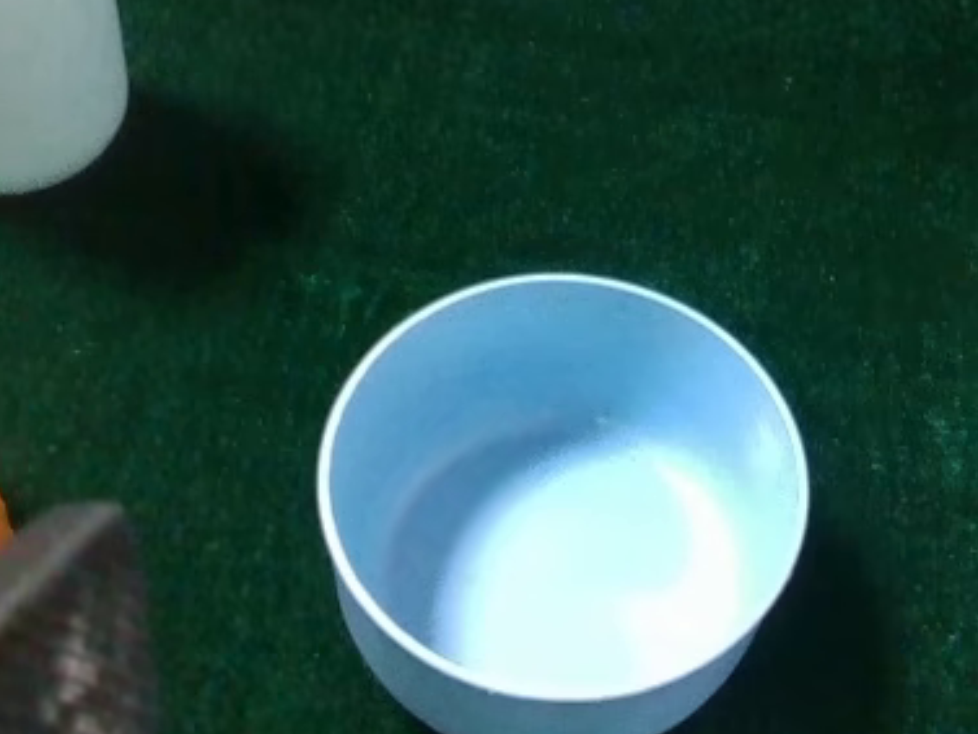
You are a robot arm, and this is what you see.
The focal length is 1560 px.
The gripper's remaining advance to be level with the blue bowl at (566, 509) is 25.9 cm.
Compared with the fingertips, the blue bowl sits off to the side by 3.6 cm to the left.
